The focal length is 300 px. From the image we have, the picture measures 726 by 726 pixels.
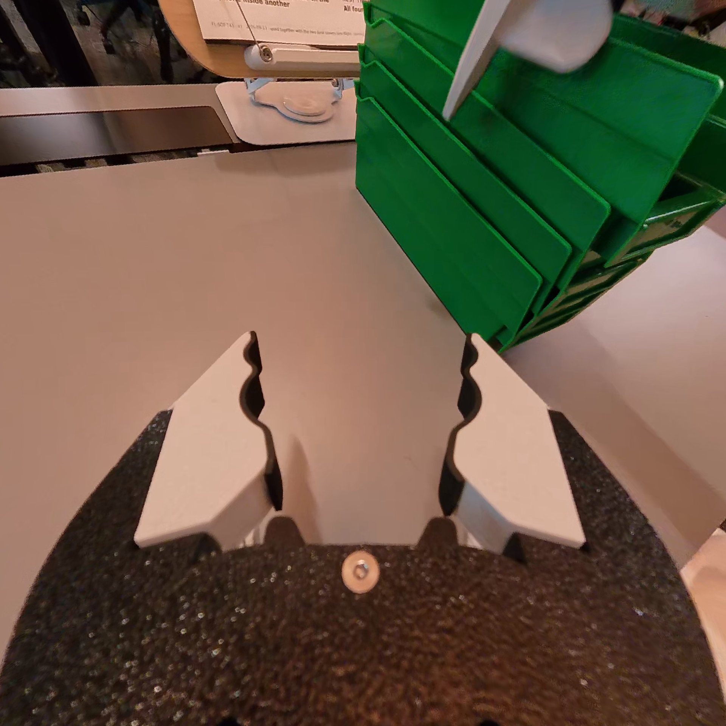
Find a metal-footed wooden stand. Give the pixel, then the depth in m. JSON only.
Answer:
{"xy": [290, 114], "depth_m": 0.432}

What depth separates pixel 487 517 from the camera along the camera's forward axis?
6.4 cm

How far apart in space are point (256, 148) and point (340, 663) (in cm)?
50.2

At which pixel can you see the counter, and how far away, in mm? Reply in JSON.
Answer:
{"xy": [157, 275], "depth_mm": 278}

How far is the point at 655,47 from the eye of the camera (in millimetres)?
197

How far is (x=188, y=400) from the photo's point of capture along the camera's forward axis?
91 mm

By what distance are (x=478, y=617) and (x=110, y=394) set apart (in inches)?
10.53

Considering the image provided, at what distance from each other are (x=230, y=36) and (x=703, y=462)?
57.5cm

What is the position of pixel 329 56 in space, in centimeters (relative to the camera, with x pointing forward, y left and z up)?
(30.8, 3.4, 31.0)

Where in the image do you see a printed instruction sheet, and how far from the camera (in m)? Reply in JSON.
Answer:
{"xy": [283, 19], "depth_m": 0.289}

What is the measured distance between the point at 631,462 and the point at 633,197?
22.5 cm

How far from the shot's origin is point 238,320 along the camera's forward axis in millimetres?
269

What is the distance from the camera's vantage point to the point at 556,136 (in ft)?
0.55

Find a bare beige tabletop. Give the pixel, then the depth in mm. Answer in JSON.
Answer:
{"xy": [196, 275], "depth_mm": 285}

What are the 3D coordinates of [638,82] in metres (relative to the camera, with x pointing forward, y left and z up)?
(0.132, -0.120, 0.122)

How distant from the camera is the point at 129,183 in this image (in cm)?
32.8

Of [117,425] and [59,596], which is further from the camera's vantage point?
[117,425]

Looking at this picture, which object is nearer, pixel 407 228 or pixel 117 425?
pixel 117 425

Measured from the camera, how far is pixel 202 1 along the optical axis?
10.29 inches

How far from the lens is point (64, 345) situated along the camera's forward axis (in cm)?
23.3

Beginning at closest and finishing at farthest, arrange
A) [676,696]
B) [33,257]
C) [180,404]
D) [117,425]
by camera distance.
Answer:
[676,696], [180,404], [117,425], [33,257]
